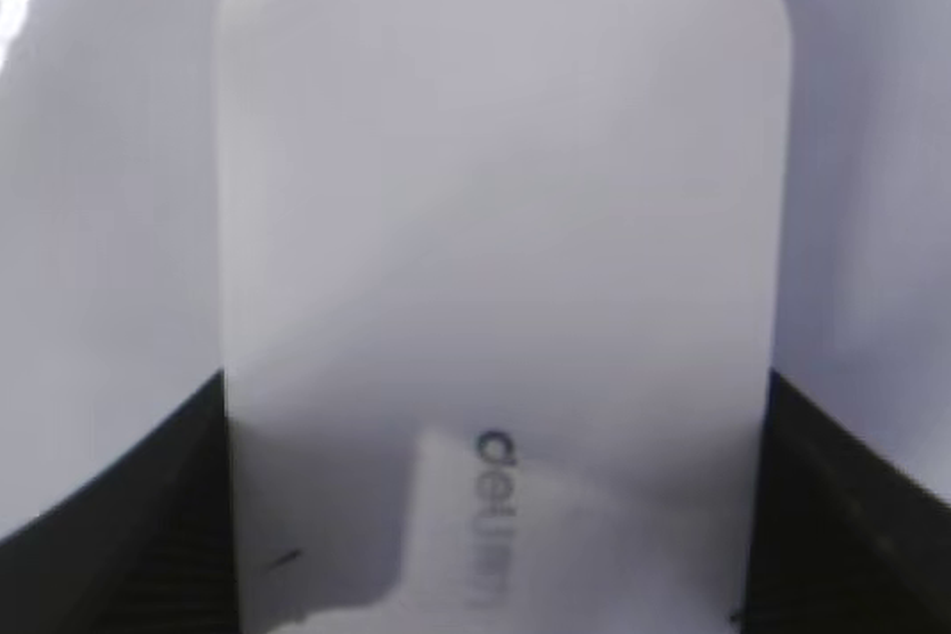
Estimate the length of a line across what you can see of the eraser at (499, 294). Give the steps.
Actual size ≈ 6.1 cm
Edge pixels: (221, 294), (775, 294)
Size in pixels = 775 - 221 = 554 px
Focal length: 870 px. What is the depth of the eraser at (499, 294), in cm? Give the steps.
Depth = focal length × actual size / size in pixels = 870 × 6.1 / 554 = 9.6 cm
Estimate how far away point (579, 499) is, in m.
0.10
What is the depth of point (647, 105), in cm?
9.2
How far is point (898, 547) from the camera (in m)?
0.07
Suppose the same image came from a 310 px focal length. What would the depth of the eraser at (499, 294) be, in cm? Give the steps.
Depth = focal length × actual size / size in pixels = 310 × 6.1 / 554 = 3.4 cm
